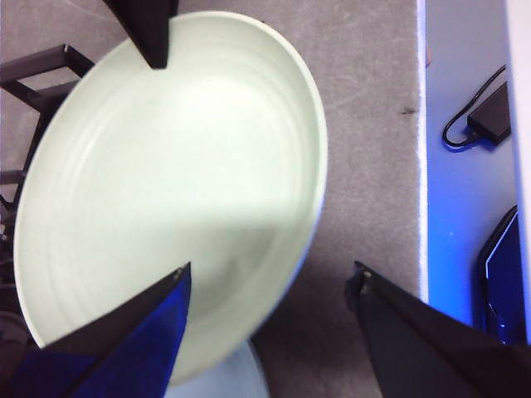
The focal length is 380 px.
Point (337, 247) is 0 centimeters above the table.
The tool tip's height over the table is 11 centimeters.
